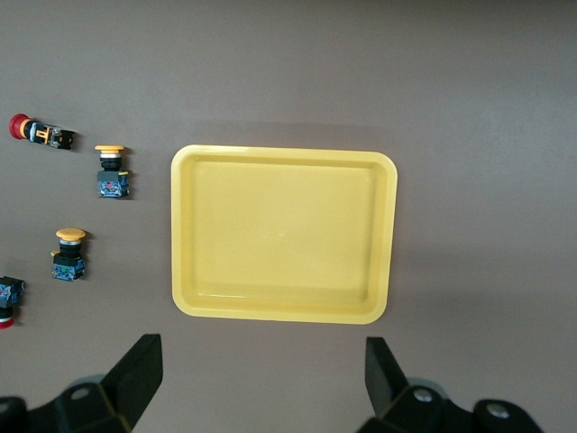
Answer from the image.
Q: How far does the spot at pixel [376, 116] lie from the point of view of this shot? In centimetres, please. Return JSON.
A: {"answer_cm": 52.3}
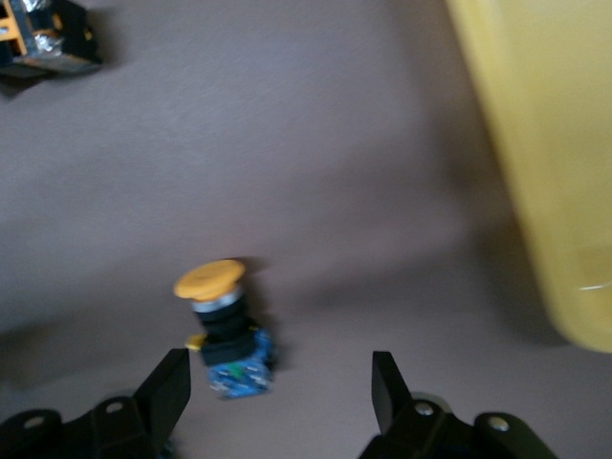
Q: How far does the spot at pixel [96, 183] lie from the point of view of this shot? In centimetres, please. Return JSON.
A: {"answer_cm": 22.1}
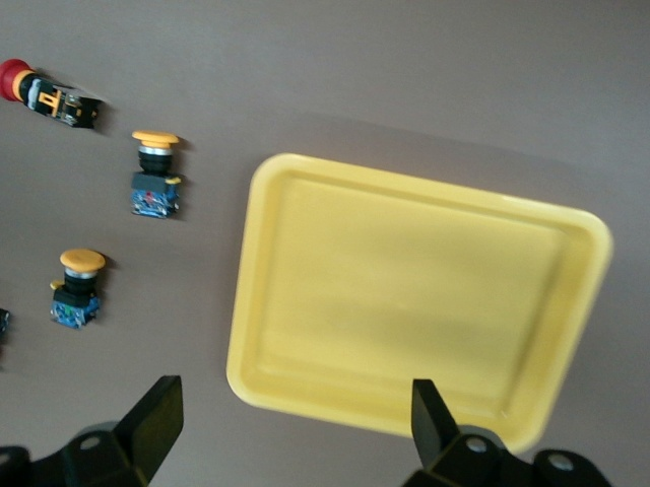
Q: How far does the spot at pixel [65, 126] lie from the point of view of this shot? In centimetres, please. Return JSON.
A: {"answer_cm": 38.4}
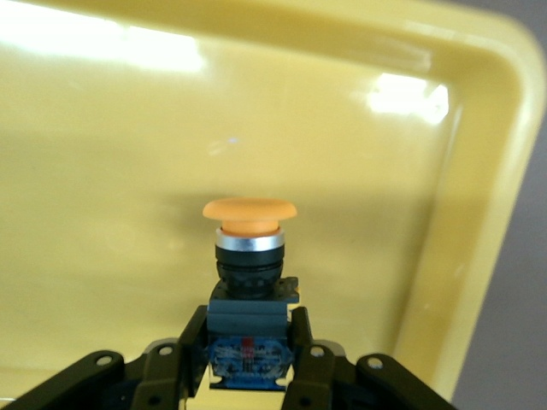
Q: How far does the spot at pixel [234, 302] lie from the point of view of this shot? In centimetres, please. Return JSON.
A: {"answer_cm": 13.3}
